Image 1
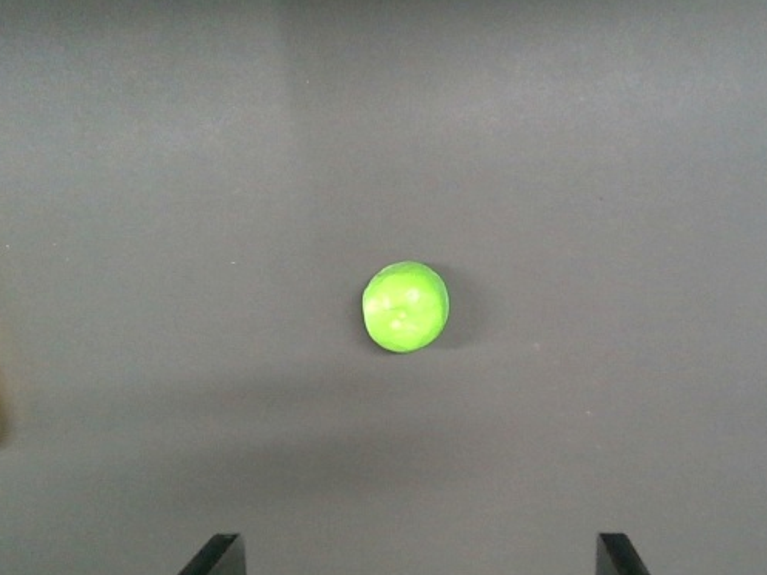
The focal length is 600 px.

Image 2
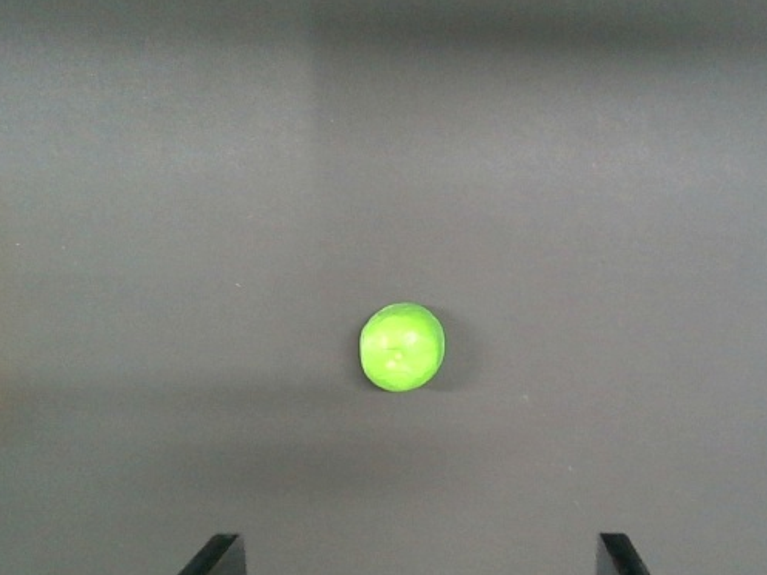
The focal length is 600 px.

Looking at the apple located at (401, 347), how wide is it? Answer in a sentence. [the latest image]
It's about 0.075 metres across.
